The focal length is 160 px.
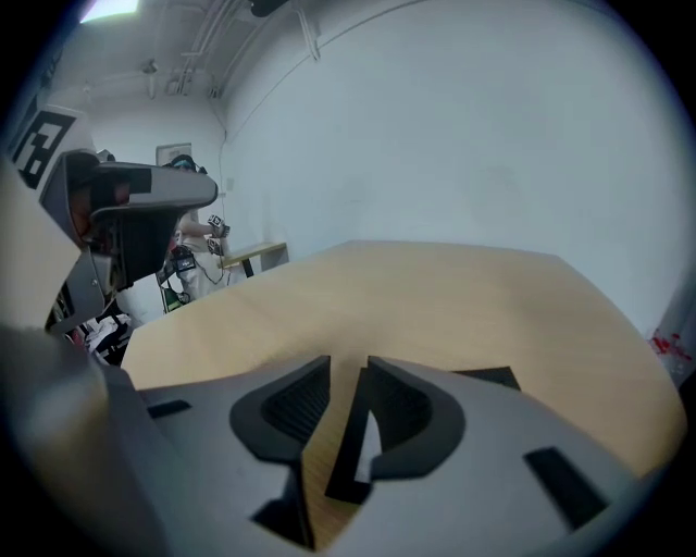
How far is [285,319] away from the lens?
0.275 meters

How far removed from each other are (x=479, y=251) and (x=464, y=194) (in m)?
0.232

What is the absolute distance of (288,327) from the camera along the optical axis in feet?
0.830

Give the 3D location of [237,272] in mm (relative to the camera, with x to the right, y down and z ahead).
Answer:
(-1448, -90, 1864)

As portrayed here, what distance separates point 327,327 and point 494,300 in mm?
291

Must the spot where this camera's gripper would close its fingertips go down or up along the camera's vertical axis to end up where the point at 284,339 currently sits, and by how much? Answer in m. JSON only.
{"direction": "down", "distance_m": 0.038}

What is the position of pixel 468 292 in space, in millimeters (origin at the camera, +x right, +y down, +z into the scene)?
(225, 24, 275)

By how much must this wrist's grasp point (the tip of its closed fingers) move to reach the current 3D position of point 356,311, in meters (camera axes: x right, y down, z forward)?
(0.017, 0.002, 0.168)

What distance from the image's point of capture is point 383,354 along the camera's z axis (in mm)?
187

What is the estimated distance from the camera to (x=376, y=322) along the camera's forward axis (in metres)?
0.242

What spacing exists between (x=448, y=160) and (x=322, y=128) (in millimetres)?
689

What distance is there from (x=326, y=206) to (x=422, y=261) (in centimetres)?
68.0

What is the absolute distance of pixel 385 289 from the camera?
32.8 centimetres

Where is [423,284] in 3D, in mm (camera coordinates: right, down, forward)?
(153, 10, 328)

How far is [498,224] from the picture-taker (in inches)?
18.46

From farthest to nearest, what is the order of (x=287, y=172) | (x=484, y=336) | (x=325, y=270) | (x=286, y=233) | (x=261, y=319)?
(x=286, y=233), (x=287, y=172), (x=325, y=270), (x=261, y=319), (x=484, y=336)

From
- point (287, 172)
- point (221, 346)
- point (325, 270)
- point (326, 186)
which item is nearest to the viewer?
point (221, 346)

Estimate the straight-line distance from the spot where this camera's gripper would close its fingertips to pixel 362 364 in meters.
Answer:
0.086

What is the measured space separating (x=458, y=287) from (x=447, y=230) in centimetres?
40.9

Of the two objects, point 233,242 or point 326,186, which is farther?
point 233,242

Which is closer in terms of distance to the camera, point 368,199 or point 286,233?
point 368,199

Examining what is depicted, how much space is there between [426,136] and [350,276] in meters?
0.635

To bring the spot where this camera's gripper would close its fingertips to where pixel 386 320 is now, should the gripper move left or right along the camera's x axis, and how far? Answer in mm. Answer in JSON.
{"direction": "right", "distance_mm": 62}

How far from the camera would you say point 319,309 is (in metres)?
0.294

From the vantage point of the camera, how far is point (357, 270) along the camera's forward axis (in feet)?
1.462

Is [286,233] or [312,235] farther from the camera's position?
[286,233]

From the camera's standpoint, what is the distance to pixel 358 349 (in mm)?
199
